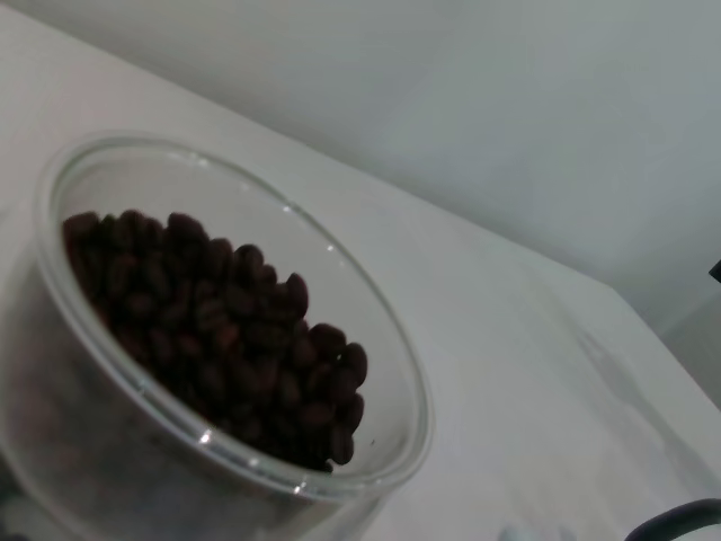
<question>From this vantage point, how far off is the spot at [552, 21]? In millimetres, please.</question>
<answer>480 mm</answer>
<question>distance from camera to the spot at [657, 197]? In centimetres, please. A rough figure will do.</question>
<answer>72 cm</answer>
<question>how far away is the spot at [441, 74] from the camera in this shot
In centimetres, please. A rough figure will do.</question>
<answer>48 cm</answer>
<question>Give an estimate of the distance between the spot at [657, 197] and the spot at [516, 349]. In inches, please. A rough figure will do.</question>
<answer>14 in</answer>
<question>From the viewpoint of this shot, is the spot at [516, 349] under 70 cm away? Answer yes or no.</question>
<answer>yes</answer>
